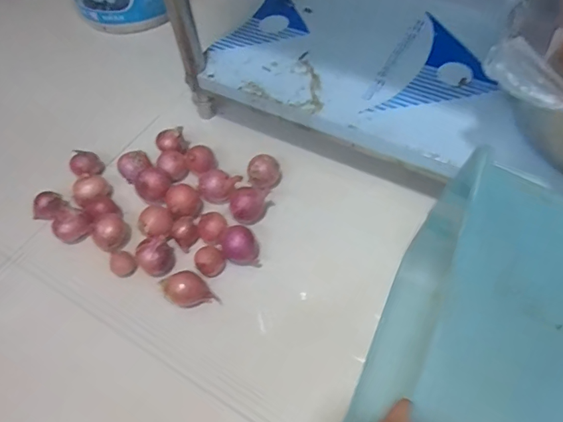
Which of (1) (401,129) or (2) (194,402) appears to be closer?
(2) (194,402)

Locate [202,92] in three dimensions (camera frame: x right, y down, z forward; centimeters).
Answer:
(-14.4, -21.5, 77.9)

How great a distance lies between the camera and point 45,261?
2.221ft

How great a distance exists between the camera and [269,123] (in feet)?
2.352

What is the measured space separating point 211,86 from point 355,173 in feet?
1.010

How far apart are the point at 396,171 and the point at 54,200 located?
542 mm

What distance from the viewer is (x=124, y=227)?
678mm

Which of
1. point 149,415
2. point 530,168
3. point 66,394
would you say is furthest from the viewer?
point 530,168

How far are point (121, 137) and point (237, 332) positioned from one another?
0.822 metres

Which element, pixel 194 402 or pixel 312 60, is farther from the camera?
pixel 312 60

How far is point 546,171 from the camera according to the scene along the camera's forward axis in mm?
577

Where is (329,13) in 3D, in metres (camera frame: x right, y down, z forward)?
(0.092, -0.377, 0.818)

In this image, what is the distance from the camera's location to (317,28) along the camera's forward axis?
798 mm

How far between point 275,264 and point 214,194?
151mm

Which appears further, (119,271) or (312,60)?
(312,60)

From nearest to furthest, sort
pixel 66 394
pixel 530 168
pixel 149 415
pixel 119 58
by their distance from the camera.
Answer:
pixel 66 394 < pixel 149 415 < pixel 530 168 < pixel 119 58

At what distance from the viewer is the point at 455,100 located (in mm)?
653

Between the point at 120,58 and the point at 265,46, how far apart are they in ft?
1.689

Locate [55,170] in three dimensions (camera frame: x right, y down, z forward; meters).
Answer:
(-0.610, -0.108, 1.157)

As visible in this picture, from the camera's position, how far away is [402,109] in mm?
657

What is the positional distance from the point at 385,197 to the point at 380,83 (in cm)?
19.8

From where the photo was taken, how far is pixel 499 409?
384mm

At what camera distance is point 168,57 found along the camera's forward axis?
3.860ft
